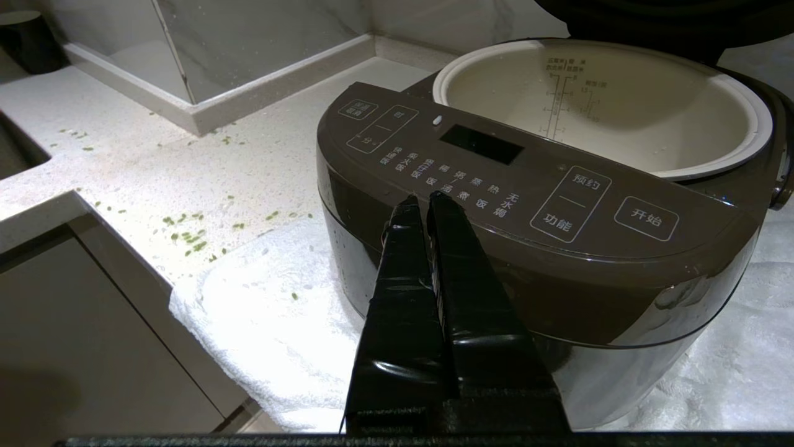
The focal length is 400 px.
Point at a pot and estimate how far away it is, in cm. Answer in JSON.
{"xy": [620, 93], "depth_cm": 38.5}
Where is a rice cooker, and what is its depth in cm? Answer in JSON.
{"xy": [533, 205], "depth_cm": 17.4}
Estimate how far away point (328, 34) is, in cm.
72.4
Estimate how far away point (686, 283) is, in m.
0.151
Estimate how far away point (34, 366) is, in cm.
59.8
